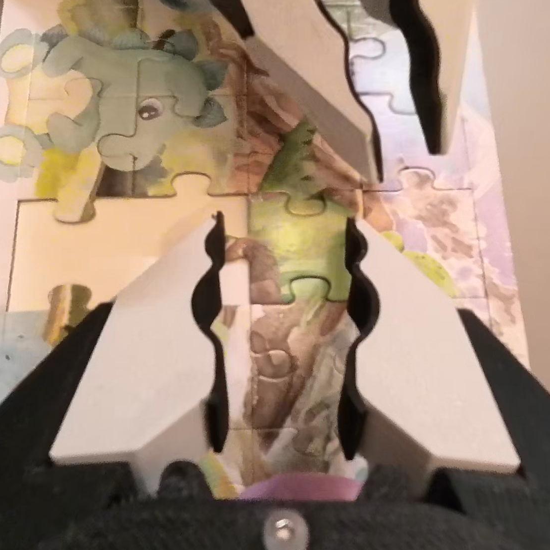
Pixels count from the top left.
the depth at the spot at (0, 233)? 6.5 in
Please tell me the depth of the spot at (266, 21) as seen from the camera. 4.1 in
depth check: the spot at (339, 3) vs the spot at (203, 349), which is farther the spot at (339, 3)
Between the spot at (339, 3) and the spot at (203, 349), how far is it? 7.0 in
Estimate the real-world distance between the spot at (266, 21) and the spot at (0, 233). 5.3 in
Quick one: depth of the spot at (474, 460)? 2.5 in
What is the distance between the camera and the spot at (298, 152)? 6.7 in
